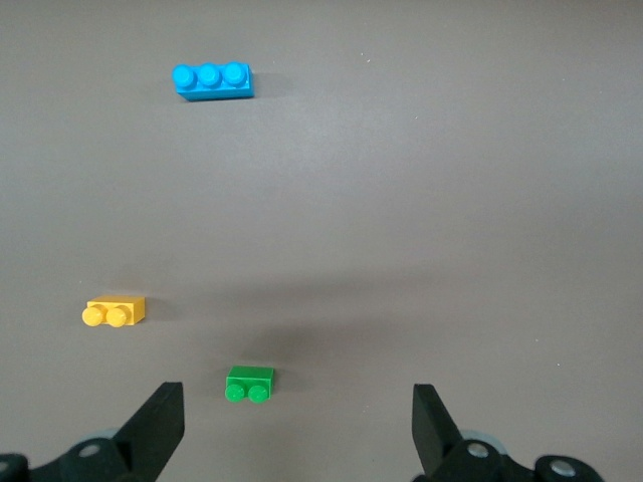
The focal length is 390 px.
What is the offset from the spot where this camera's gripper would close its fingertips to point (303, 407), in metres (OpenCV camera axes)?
(-0.021, 0.185, 0.430)

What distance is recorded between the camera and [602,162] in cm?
55.9

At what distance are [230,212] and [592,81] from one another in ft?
1.781

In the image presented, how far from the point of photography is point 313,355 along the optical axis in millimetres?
583

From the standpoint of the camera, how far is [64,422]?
58.5 cm

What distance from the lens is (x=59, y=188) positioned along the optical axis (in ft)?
1.774

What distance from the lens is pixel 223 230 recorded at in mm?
556

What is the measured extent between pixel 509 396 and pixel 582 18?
55.6 cm

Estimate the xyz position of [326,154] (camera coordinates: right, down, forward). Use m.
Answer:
(0.002, -0.128, 0.547)

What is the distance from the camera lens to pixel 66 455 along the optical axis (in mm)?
101

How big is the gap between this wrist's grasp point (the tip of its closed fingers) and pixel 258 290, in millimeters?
413

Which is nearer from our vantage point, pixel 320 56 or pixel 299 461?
pixel 320 56

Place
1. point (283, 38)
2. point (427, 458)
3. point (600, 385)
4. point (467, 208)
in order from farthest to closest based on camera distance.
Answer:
point (600, 385) > point (467, 208) > point (283, 38) > point (427, 458)

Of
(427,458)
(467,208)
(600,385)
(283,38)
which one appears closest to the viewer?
(427,458)

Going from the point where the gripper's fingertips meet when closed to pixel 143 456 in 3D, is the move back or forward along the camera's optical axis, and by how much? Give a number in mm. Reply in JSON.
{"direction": "back", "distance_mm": 47}

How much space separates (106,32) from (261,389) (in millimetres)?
525

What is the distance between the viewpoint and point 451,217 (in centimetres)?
56.3

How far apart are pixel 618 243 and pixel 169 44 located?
2.305ft

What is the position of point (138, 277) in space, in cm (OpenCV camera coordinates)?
(-27.0, 4.7, 56.0)

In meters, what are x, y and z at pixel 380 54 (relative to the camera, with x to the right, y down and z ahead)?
(0.076, -0.262, 0.531)

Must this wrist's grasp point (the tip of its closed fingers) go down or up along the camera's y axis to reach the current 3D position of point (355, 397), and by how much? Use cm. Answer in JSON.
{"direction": "down", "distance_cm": 17.0}

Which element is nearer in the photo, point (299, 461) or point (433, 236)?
point (433, 236)

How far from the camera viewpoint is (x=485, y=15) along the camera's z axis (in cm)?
52.9

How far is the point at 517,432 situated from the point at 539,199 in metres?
0.366

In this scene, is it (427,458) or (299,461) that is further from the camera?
(299,461)

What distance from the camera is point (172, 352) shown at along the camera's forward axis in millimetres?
576

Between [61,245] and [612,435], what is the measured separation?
0.888m
